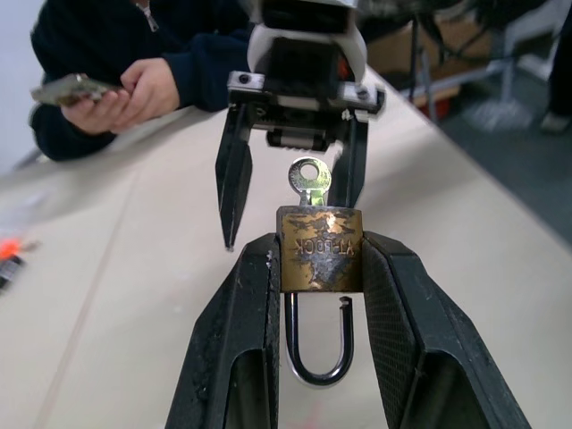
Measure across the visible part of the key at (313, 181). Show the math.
Physical size ≈ 1.4 cm
Opposite edges: (289, 181), (331, 181)
Size in pixels = 331 - 289 = 42 px
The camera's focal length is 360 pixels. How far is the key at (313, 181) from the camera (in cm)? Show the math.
Distance from the camera = focal length · physical size / size in pixels = 360 · 1.4 / 42 = 12.0 cm
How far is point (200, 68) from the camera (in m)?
0.59
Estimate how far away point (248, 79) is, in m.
0.16
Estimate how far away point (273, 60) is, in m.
0.16
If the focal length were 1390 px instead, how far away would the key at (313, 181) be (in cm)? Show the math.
Distance from the camera = focal length · physical size / size in pixels = 1390 · 1.4 / 42 = 46.3 cm
